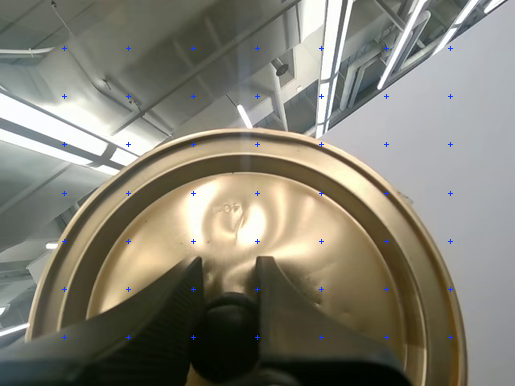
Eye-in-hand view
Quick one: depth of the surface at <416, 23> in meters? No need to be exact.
2.4 metres.

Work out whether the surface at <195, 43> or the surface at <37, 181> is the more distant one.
The surface at <37, 181>.

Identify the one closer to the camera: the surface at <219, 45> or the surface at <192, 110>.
The surface at <219, 45>.

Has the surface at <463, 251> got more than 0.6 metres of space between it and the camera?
No.

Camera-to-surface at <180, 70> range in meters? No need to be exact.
1.7 metres.

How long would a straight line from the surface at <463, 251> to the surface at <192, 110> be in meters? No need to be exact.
1.9 metres.

